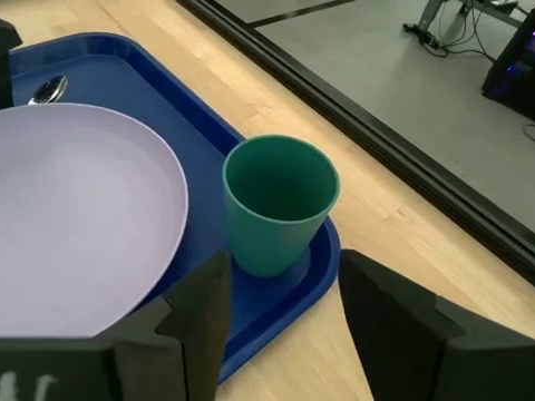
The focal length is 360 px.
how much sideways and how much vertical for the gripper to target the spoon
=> 23 cm to the left, then 3 cm up
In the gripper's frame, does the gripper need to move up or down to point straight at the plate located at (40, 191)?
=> down
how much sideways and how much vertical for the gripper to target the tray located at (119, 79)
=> 17 cm to the left, then 4 cm up
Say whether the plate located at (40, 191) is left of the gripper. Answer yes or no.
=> yes
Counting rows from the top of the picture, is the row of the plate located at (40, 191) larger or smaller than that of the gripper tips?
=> smaller
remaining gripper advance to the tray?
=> approximately 38 cm
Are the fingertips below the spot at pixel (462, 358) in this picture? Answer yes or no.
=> no
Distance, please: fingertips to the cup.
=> approximately 18 cm
